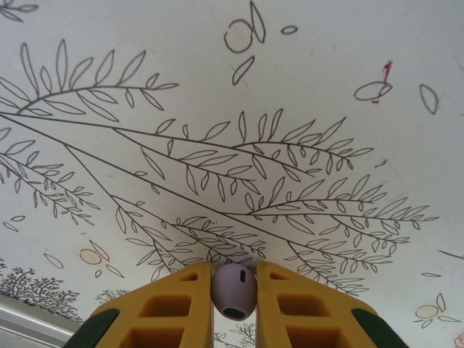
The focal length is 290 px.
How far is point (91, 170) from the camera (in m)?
0.076
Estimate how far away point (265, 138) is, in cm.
6.8
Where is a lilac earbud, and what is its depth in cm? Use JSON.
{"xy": [234, 286], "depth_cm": 8.3}
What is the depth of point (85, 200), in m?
0.082
